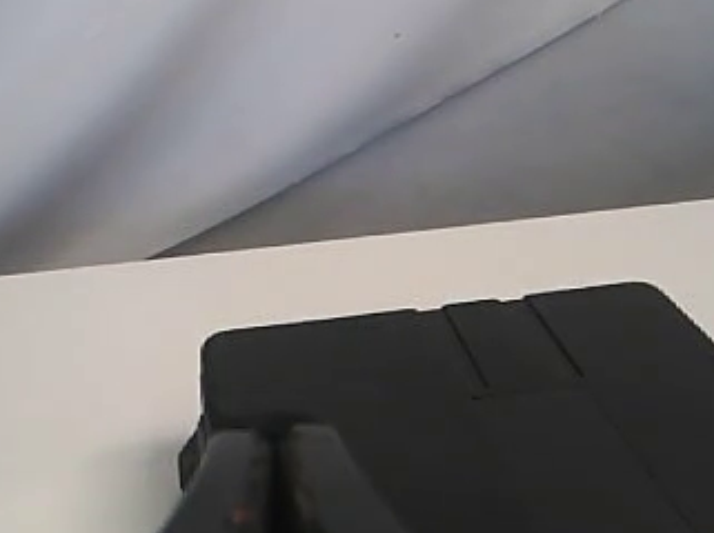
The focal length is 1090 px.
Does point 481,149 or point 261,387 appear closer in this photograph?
point 261,387

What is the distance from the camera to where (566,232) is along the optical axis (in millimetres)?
707

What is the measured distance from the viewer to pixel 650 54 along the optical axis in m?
0.989

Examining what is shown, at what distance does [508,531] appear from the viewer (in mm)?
359

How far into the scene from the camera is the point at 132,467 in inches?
19.56

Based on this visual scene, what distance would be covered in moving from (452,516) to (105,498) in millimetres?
181

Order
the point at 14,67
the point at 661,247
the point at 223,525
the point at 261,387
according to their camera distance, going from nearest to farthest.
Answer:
the point at 223,525
the point at 261,387
the point at 661,247
the point at 14,67

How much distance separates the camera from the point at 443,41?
37.05 inches

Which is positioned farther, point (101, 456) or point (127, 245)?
point (127, 245)

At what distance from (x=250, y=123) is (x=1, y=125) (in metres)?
0.209

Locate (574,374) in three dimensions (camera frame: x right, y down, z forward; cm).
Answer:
(8.7, 4.3, 44.8)

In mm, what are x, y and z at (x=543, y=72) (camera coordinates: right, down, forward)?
(162, -170, 975)

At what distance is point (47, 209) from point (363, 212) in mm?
281

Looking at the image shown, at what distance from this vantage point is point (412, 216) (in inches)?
39.68

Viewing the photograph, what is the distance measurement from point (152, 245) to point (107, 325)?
1.137 feet

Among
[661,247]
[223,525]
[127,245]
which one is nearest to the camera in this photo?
[223,525]

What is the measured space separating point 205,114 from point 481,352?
51.7 centimetres

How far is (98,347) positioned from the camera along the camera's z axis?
0.601 meters

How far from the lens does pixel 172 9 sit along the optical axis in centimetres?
88.2

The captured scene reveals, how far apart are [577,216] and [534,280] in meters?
0.098

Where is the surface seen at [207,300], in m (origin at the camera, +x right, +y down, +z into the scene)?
(-0.089, 0.021, 0.647)

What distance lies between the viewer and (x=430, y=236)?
71.6cm

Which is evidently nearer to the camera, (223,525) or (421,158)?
(223,525)
